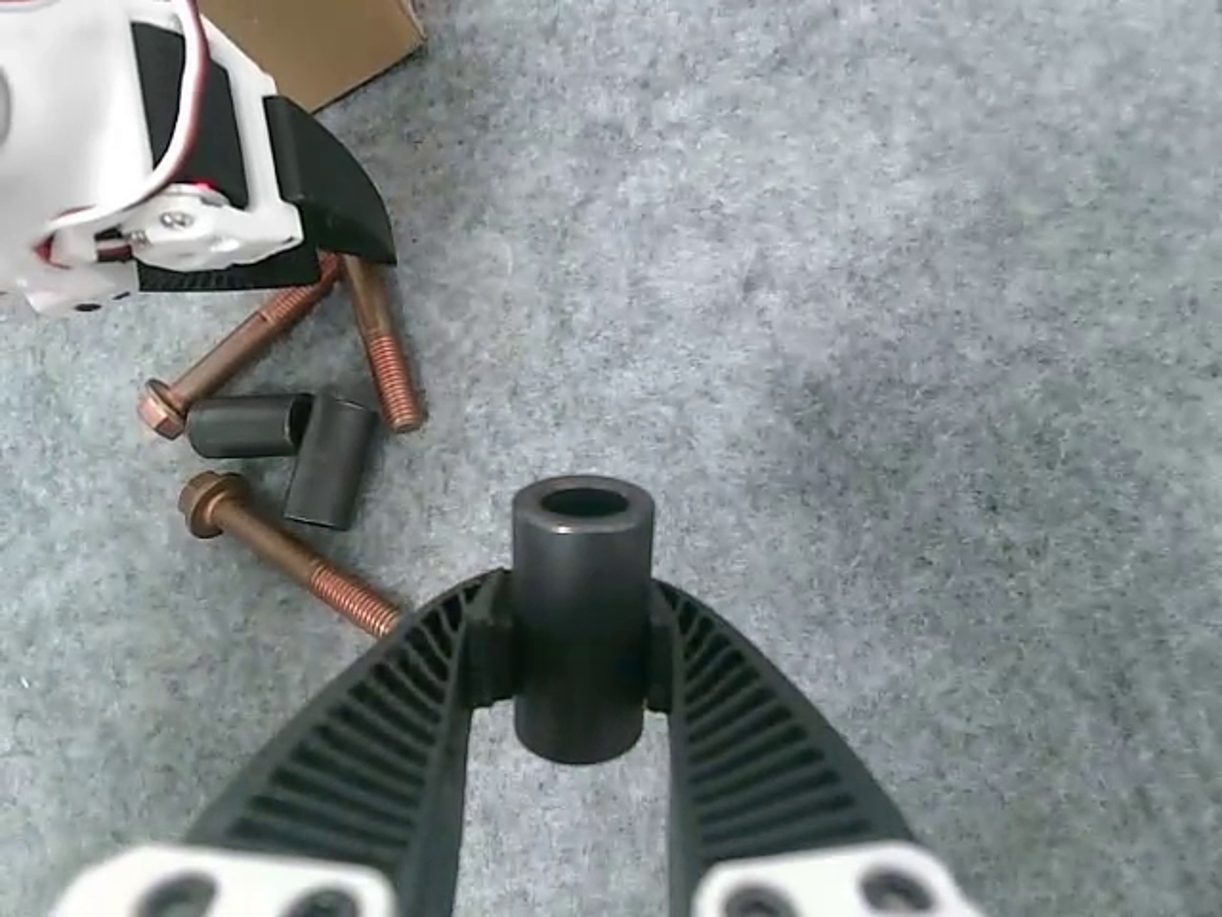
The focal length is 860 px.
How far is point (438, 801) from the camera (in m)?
0.089
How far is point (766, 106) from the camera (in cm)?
24.2
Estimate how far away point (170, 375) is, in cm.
27.3
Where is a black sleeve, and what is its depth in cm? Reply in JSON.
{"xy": [585, 574], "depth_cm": 11.0}
